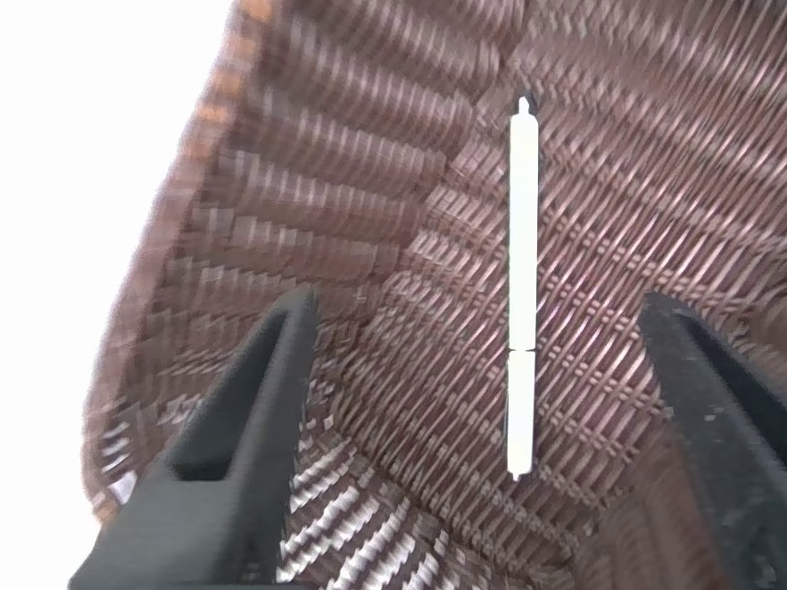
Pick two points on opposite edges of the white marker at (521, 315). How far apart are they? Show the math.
Real size ≈ 14.1 cm
Edge pixels: (520, 475), (524, 98)
Size in pixels = √((524 − 520)² + (475 − 98)²) = 377 px
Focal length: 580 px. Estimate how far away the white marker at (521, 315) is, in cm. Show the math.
Distance = focal length × real size ÷ size in pixels = 580 × 14.1 ÷ 377 = 21.7 cm
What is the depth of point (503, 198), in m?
0.221
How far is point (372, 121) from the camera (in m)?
0.195
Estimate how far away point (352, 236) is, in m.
0.220
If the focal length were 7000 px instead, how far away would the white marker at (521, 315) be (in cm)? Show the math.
Distance = focal length × real size ÷ size in pixels = 7000 × 14.1 ÷ 377 = 261.8 cm
